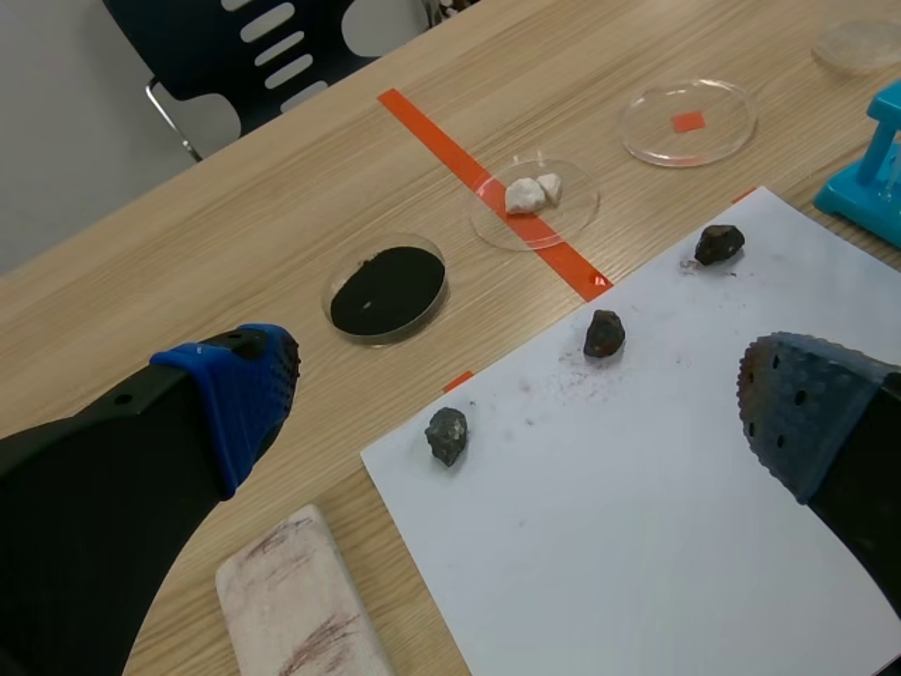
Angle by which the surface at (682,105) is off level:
0 deg
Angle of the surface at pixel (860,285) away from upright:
90 deg
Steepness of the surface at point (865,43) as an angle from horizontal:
1 deg
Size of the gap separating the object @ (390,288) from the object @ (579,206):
3.1 centimeters
